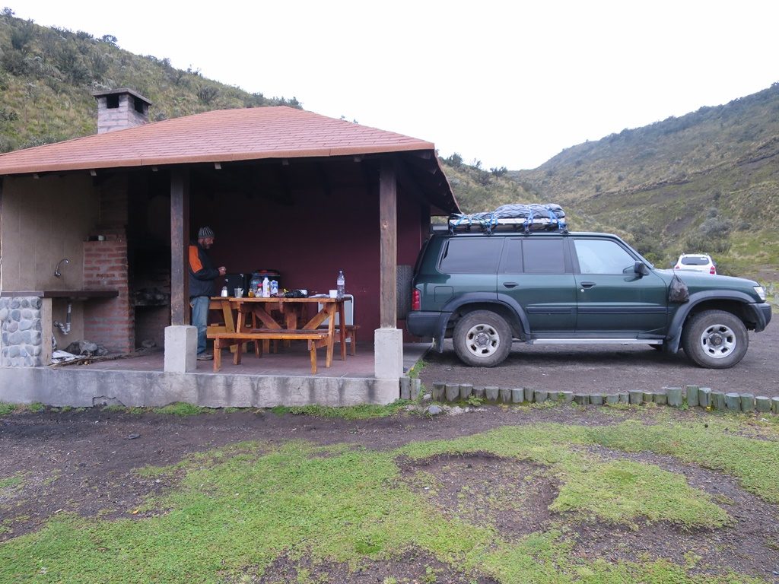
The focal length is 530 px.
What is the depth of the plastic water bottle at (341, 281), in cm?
682.4
